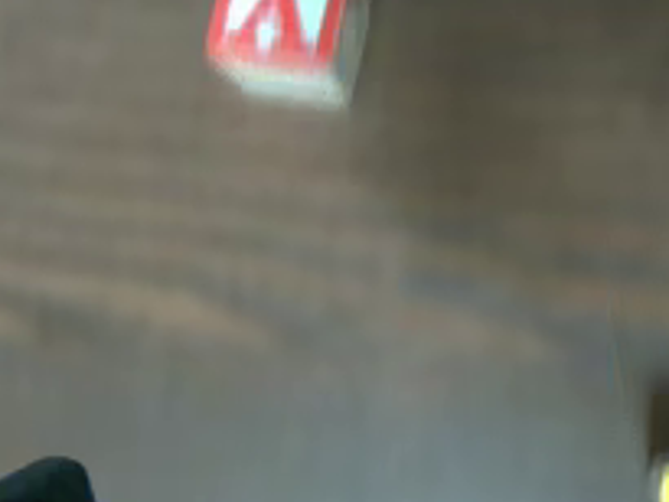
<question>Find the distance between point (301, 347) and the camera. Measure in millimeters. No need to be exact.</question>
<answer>283mm</answer>
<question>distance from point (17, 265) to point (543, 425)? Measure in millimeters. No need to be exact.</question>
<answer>140mm</answer>
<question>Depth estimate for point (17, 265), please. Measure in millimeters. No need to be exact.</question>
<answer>301mm</answer>
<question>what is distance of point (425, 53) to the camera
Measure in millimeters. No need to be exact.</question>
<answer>286mm</answer>
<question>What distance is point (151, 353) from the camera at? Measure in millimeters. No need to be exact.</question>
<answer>290mm</answer>
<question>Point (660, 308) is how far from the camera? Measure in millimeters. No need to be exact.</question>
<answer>264mm</answer>
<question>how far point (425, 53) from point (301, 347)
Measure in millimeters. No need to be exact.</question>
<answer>83mm</answer>
